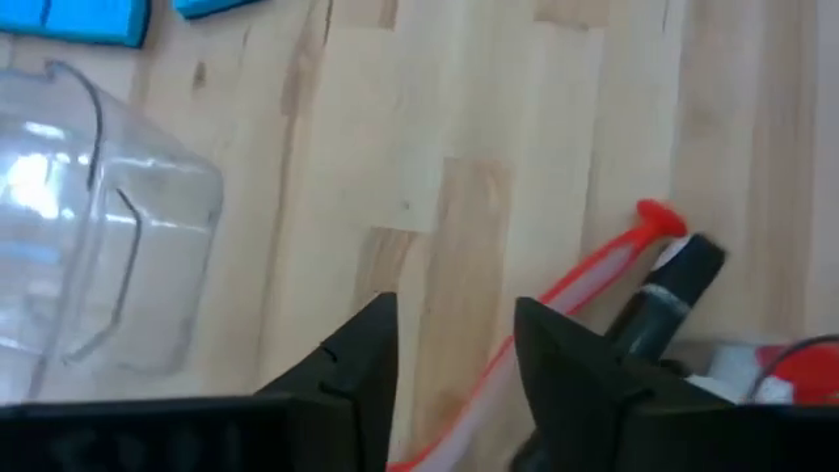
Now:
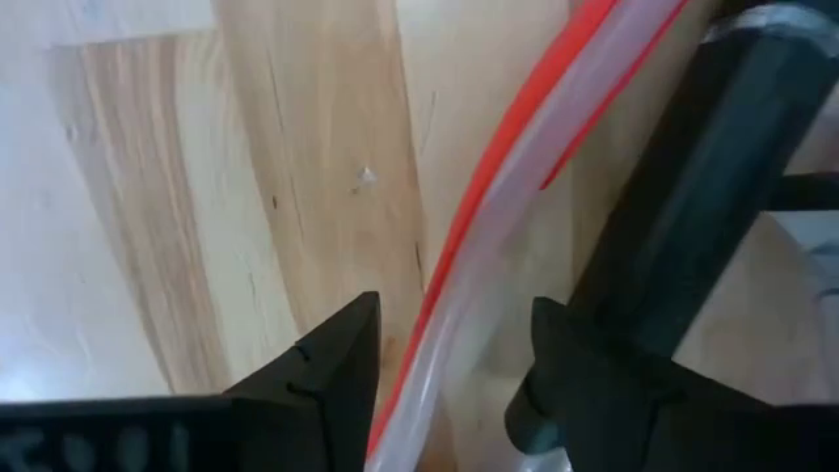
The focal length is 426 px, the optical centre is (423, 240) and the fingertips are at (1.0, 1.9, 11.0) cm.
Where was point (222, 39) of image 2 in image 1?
[432, 239]
